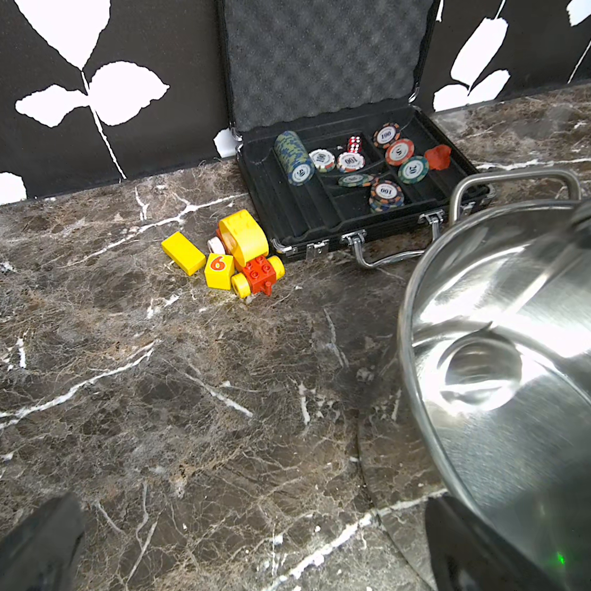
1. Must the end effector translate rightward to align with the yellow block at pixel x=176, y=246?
Nope.
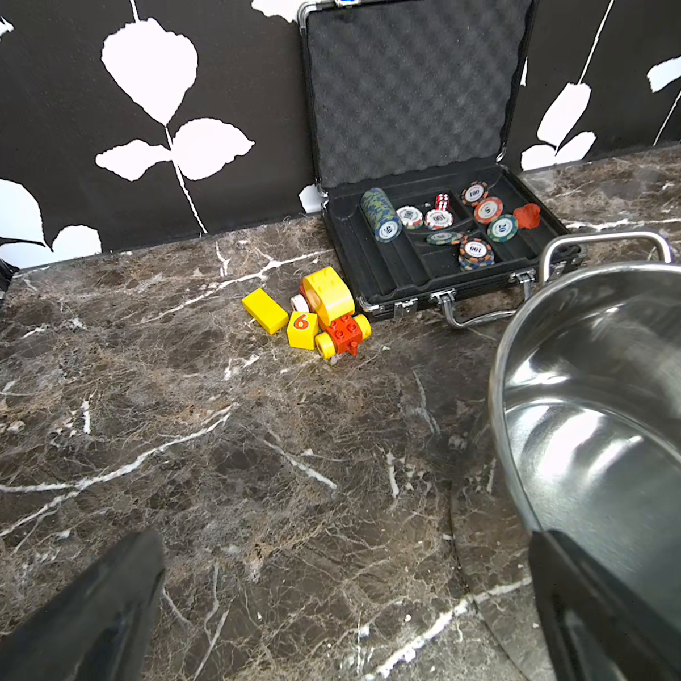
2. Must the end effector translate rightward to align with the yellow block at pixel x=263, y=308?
Nope.
